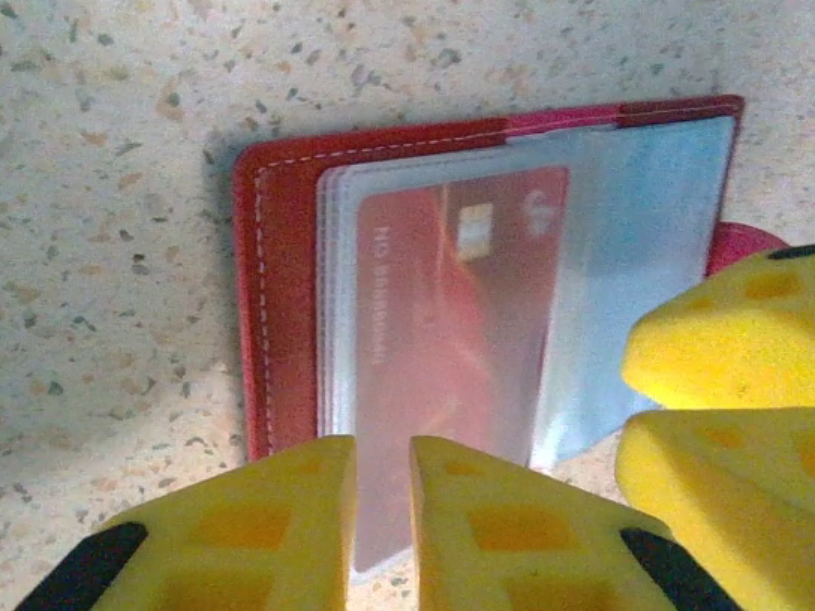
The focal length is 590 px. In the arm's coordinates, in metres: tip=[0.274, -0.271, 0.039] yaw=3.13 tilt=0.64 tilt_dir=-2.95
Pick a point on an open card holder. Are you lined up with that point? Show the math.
Open card holder: at (288, 289)
Spot straight below the gripper: (320, 405)
Gap right in the picture: about -0.004 m
Gap up in the picture: about 0.024 m
Picture right, in the arm's axes = (cos(yaw), sin(yaw)) = (cos(3.13), sin(3.13)) = (-1.000, 0.012)
Picture up, in the arm's axes = (-sin(yaw), cos(yaw)) = (-0.012, -1.000)
Move = gap right * picture right + gap up * picture up = -0.004 * (-1.000, 0.012) + 0.024 * (-0.012, -1.000) = (0.004, -0.024) m
New position = tip + move = (0.274, -0.271) + (0.004, -0.024) = (0.278, -0.295) m
Length of the move = sqrt(0.004^2 + (-0.024)^2) = 0.024 m
Lined up (within 0.02 m)? 0.024 >= 0.02, so no
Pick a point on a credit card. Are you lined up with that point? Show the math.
Credit card: at (450, 342)
Spot straight below the gripper: (320, 405)
Gap right in the picture: about 0.029 m
Gap up in the picture: about 0.005 m
Picture right, in the arm's axes = (cos(yaw), sin(yaw)) = (cos(3.13), sin(3.13)) = (-1.000, 0.012)
Picture up, in the arm's axes = (-sin(yaw), cos(yaw)) = (-0.012, -1.000)
Move = gap right * picture right + gap up * picture up = 0.029 * (-1.000, 0.012) + 0.005 * (-0.012, -1.000) = (-0.029, -0.005) m
New position = tip + move = (0.274, -0.271) + (-0.029, -0.005) = (0.245, -0.276) m
Length of the move = sqrt((-0.029)^2 + (-0.005)^2) = 0.029 m
Lined up (within 0.02 m)? 0.029 >= 0.02, so no
